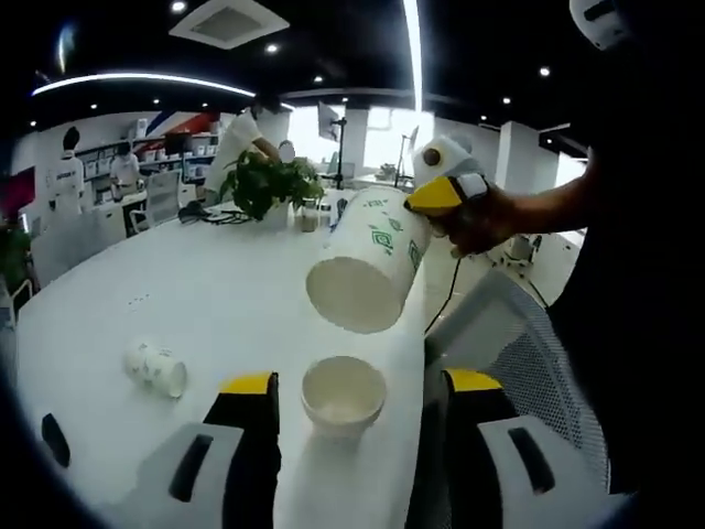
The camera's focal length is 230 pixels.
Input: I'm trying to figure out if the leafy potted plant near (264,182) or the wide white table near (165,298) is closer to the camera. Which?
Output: the wide white table
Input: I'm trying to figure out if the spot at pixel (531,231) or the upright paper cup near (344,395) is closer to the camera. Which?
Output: the upright paper cup near (344,395)
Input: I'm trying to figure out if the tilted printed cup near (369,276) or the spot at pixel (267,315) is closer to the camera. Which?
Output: the tilted printed cup near (369,276)
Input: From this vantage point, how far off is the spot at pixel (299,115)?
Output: 493.5 centimetres
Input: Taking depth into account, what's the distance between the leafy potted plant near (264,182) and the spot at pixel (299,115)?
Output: 561.3 centimetres
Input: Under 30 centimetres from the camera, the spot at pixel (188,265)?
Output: no
